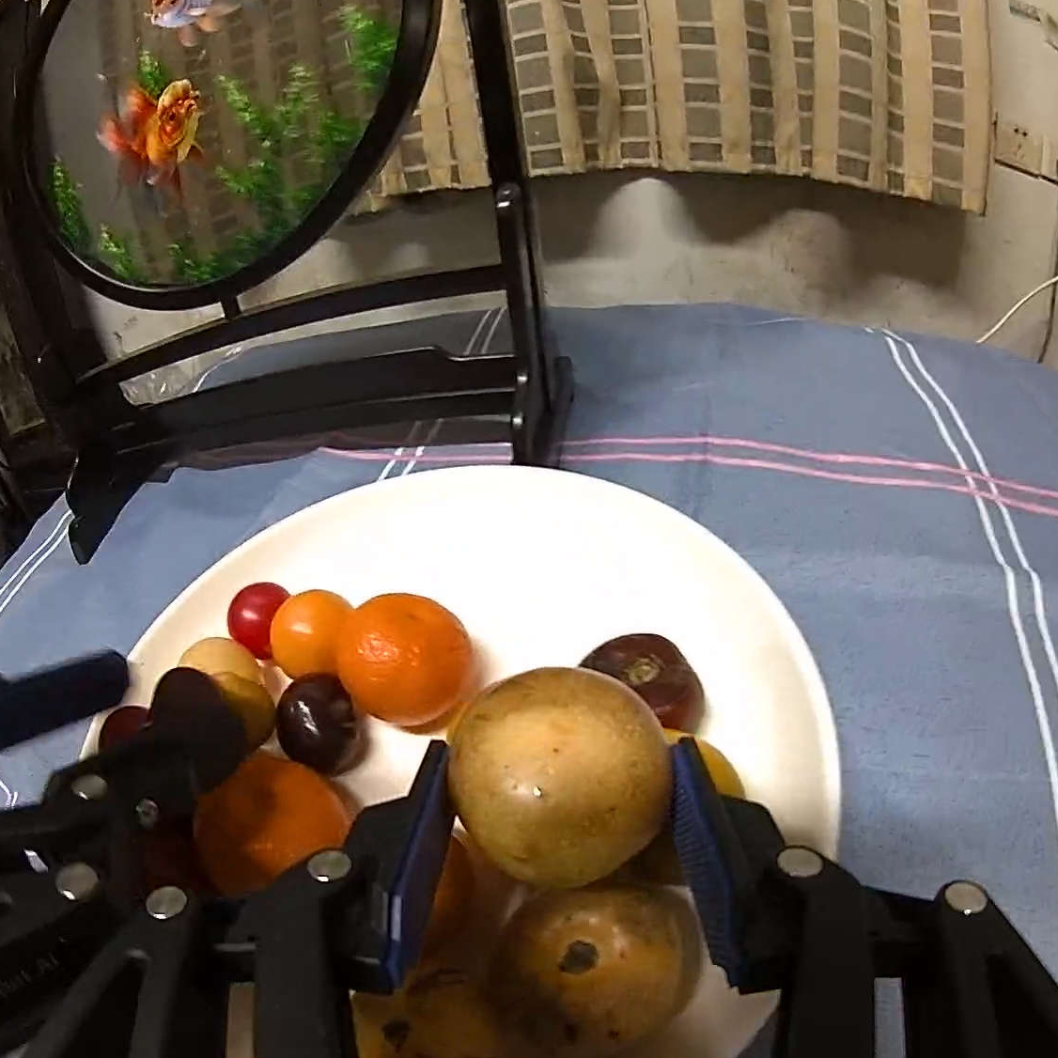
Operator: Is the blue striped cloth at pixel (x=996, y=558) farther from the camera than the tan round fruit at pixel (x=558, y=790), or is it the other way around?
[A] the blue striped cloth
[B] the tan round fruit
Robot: A
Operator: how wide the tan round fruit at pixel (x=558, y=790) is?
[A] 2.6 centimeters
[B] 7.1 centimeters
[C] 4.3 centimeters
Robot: C
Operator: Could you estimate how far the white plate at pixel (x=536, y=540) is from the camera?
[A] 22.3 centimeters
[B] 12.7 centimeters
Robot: A
